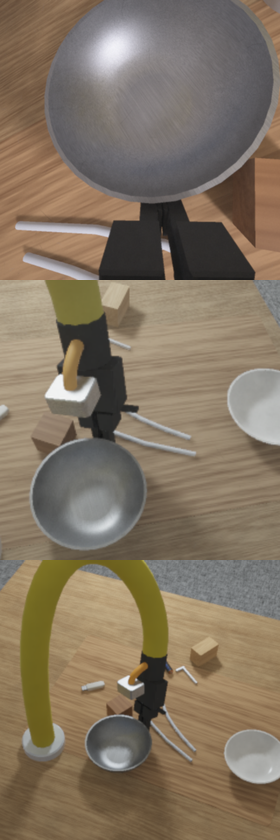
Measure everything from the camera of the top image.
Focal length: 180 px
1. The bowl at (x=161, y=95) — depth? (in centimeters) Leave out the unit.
14.4
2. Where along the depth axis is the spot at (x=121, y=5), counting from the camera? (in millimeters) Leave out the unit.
126
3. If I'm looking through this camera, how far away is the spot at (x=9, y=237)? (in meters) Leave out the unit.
0.160
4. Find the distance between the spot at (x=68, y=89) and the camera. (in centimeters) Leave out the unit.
13.5
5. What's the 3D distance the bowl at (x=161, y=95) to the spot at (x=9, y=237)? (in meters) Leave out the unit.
0.179
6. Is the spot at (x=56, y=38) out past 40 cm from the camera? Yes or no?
no
